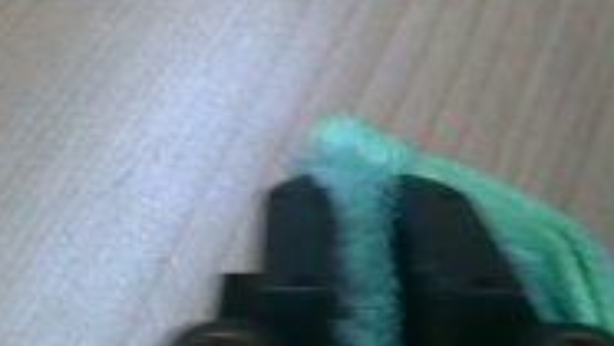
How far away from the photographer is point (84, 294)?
146mm

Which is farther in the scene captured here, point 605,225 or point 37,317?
point 605,225

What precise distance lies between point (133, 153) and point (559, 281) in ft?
0.304

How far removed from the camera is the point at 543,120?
175 mm

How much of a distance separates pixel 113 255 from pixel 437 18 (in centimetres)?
9.7

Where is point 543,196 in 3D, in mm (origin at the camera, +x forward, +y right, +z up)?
(167, 55, -6)

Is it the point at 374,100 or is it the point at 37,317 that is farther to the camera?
the point at 374,100

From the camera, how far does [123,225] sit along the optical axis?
153 millimetres

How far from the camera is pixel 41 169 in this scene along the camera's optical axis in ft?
0.510

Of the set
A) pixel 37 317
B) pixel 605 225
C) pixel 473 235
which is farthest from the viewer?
pixel 605 225

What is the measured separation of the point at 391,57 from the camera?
0.579ft

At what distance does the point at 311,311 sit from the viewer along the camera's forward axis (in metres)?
0.083

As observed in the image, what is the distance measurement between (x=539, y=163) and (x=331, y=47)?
0.186 ft

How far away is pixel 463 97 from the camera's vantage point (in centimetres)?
17.5

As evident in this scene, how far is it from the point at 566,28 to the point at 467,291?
12.6cm

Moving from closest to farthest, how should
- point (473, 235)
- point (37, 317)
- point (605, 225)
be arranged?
point (473, 235)
point (37, 317)
point (605, 225)

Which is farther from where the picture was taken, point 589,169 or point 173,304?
point 589,169

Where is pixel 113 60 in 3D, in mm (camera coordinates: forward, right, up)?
(167, -44, 25)

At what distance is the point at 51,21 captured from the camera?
0.556 feet

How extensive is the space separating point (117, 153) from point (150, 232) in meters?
0.020

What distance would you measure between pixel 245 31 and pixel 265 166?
3.5 centimetres

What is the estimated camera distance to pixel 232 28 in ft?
0.572

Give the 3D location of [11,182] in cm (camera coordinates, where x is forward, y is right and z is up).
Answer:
(15.4, -6.3, -0.2)
